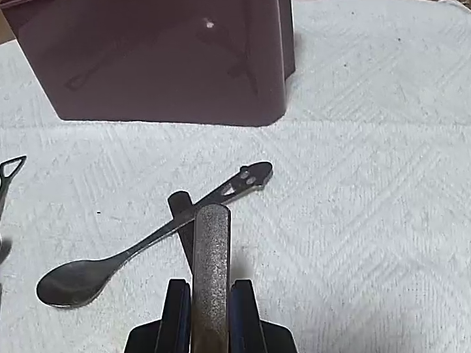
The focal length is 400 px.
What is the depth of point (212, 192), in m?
0.22
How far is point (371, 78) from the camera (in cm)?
25.5
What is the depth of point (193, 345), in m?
0.11
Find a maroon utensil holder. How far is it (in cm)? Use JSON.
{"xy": [195, 42], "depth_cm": 20.8}
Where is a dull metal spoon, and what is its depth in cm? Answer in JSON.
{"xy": [75, 283], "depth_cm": 18.8}
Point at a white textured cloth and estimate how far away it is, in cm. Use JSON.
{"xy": [419, 239], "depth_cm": 16.9}
